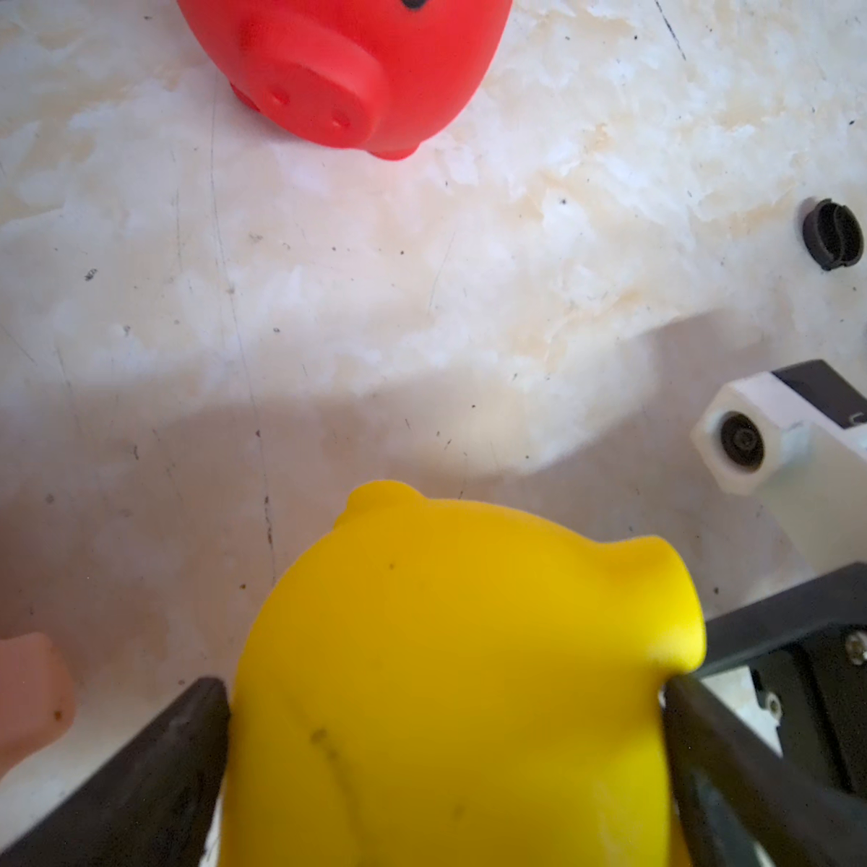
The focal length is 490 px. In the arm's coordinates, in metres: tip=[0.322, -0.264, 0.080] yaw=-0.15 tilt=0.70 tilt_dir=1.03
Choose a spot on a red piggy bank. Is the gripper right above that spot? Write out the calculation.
Red piggy bank: at (365, 74)
Where the gripper would land: (374, 625)
Error right in the picture ≈ -0.016 m
Error up in the picture ≈ 0.139 m
Picture right, in the arm's axes = (cos(yaw), sin(yaw)) = (cos(-0.15), sin(-0.15)) = (0.989, -0.149)
Picture up, in the arm's axes = (-sin(yaw), cos(yaw)) = (0.149, 0.989)
Move = error right × picture right + error up × picture up = -0.016 × (0.989, -0.149) + 0.139 × (0.149, 0.989) = (0.005, 0.140) m
Goal = tip + move = (0.322, -0.264) + (0.005, 0.140) = (0.327, -0.124) m
Length of the move = √(0.005² + 0.140²) = 0.140 m
Lined up (within 0.02 m)? 0.140 ≥ 0.02, so no
